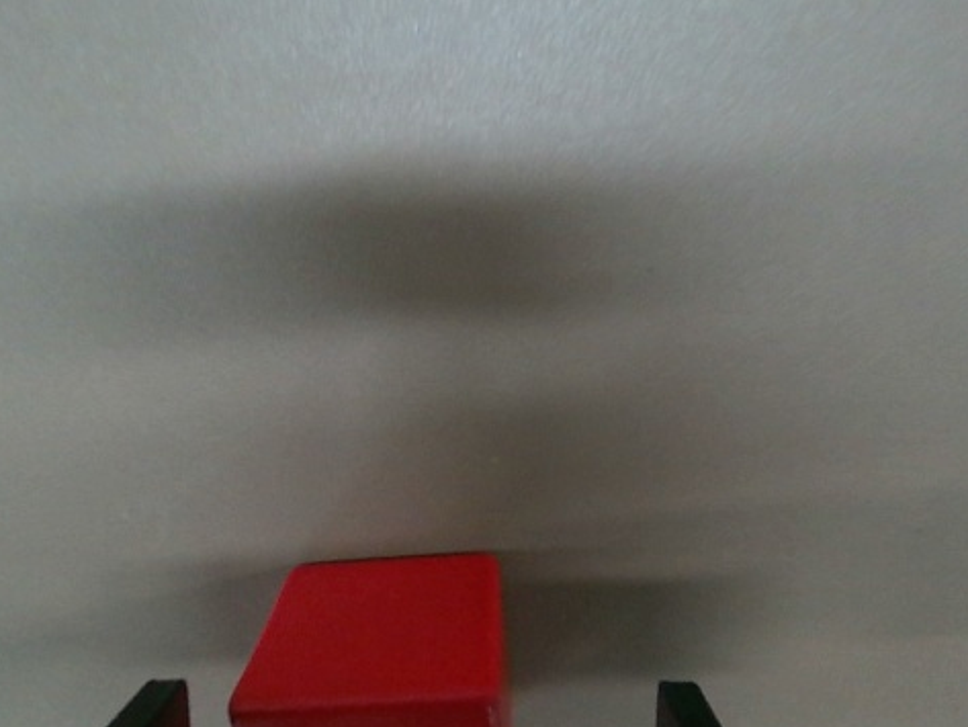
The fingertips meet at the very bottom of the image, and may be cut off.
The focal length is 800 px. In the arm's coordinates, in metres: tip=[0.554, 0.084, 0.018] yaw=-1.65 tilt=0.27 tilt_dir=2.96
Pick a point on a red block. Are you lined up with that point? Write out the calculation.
Red block: pixel (379, 719)
Going straight down, the gripper lands at: (425, 700)
Error right in the picture ~ -0.005 m
Error up in the picture ~ 0.020 m (measured parallel to the ground, though from here the point appears below the landing spot)
Picture right, in the arm's axes = (cos(yaw), sin(yaw)) = (cos(-1.65), sin(-1.65)) = (-0.079, -0.997)
Picture up, in the arm's axes = (-sin(yaw), cos(yaw)) = (0.997, -0.079)
Move = error right * picture right + error up * picture up = -0.005 * (-0.079, -0.997) + 0.020 * (0.997, -0.079) = (0.020, 0.003) m
Target = tip + move = (0.554, 0.084) + (0.020, 0.003) = (0.574, 0.087) m
Distance to move = sqrt(0.020**2 + 0.003**2) = 0.02022 m
Lined up (within 0.02 m)? 0.02022 >= 0.02, so no
